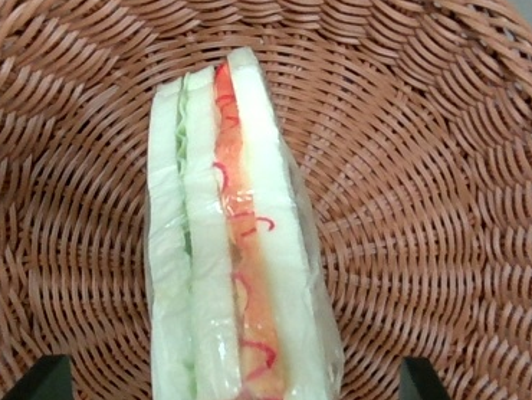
(1) I need to center on the reddish-brown wicker basket at pixel 465,196. Shift left or right?
Solution: Right.
(2) Suppose you drive the end effector forward by 5 cm. Would you still come up short of the reddish-brown wicker basket at pixel 465,196?
Solution: Yes.
